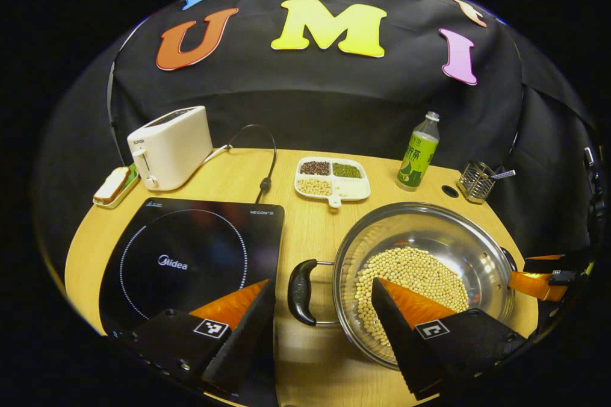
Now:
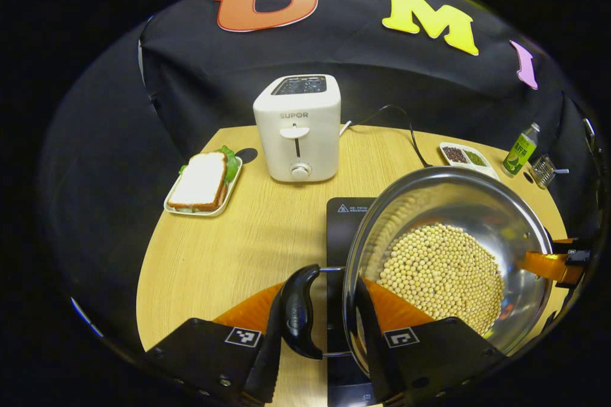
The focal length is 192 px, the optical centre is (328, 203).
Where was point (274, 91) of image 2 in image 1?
[152, 123]
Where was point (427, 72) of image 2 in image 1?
[313, 88]
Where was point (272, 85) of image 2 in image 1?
[160, 118]
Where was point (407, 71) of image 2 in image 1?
[291, 90]
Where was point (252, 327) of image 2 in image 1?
on the gripper
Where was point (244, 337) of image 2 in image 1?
on the gripper
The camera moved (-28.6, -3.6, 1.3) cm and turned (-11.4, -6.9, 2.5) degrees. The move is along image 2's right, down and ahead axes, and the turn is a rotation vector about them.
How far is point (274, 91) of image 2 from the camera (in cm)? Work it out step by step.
Same point in image 1: (152, 123)
Lens distortion: too large to triangulate
Depth by eye ~ 23.2 cm
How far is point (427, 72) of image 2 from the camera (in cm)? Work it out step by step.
Same point in image 1: (313, 88)
Lens distortion: too large to triangulate
Depth by eye ~ 36.4 cm
